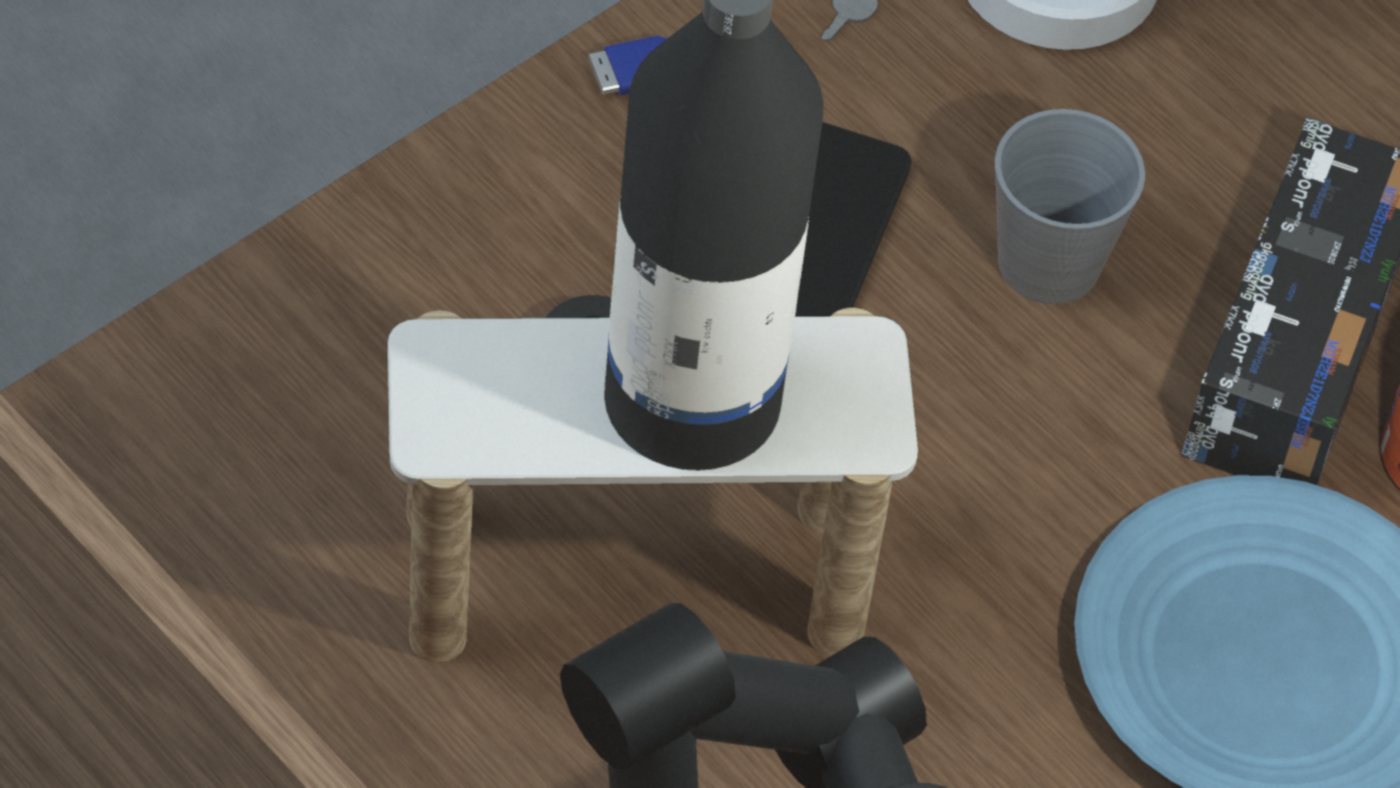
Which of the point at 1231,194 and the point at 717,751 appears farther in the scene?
the point at 1231,194

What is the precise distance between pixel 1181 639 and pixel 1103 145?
0.284 meters

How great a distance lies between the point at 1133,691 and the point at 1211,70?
43.1cm

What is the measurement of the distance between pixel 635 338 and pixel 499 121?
418mm

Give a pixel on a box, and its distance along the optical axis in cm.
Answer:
(1303, 311), 232.3 cm

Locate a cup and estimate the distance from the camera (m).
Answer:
(1062, 201), 2.418 m

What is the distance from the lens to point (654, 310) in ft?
6.665

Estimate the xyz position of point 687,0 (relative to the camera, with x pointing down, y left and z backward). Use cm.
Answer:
(-22.7, 0.7, -251.0)

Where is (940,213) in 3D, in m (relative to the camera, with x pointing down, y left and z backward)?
(-0.101, -0.134, -2.434)

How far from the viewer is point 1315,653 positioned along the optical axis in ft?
7.479

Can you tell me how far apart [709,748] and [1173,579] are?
10.54 inches

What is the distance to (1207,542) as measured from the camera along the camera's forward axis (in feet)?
7.573

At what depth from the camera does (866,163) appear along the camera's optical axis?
8.006ft

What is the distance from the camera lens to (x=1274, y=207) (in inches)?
93.01

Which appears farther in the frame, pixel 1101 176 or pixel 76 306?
pixel 76 306

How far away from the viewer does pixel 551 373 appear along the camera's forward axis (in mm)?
2154

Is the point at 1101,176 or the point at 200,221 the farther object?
the point at 200,221

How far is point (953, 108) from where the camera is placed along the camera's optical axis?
247.8cm

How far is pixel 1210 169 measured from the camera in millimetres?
2465
